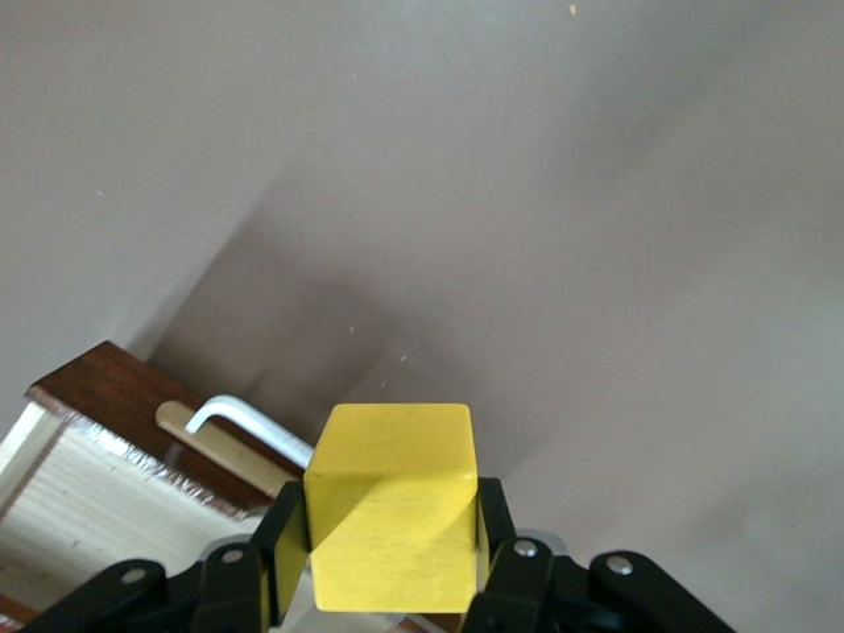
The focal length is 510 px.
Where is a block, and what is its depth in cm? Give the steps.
Position in the image: (392, 505)
Edge pixels: (306, 508), (479, 508)
Size in pixels = 479 - 306 = 173 px
True size ≈ 4.9 cm
Depth = focal length · true size / size in pixels = 510 · 4.9 / 173 = 14.4 cm
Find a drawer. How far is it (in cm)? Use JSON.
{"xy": [79, 501], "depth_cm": 37.5}
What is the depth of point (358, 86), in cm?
39.9
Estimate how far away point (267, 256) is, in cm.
44.2
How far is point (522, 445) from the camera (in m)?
0.511
